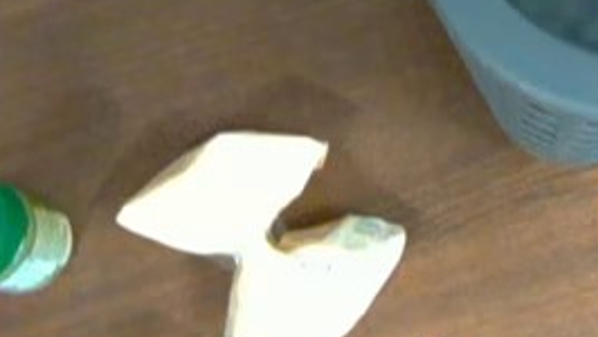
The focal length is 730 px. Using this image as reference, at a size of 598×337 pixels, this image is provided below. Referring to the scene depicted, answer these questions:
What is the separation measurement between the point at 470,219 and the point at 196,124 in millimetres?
208

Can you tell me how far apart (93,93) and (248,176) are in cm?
17.5

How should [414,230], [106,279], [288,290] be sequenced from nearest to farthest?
[288,290] → [414,230] → [106,279]

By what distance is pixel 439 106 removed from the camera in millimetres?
501

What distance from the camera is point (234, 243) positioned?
46.5 centimetres

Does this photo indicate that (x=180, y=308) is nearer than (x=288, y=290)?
No

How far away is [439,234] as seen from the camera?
0.479 m

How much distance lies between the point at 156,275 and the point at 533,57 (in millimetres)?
354

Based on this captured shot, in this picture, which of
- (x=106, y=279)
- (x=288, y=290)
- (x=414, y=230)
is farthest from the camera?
(x=106, y=279)

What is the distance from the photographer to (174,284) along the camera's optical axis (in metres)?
0.515

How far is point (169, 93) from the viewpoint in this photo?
0.553 metres

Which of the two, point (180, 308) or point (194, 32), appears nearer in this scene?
point (180, 308)

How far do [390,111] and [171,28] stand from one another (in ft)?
0.602

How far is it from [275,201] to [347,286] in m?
0.072

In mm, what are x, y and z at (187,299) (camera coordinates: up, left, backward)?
(-88, 73, -510)

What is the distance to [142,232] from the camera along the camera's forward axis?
489 millimetres

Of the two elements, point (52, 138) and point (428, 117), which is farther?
point (52, 138)

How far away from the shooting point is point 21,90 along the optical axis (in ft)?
1.917

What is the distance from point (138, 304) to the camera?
51.7 centimetres

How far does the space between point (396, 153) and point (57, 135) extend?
255 millimetres

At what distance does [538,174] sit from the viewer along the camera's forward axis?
0.473 metres

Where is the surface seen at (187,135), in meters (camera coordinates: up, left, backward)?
(0.024, 0.079, -0.541)

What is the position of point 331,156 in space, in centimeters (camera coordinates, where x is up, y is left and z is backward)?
(0.9, -2.4, -51.1)
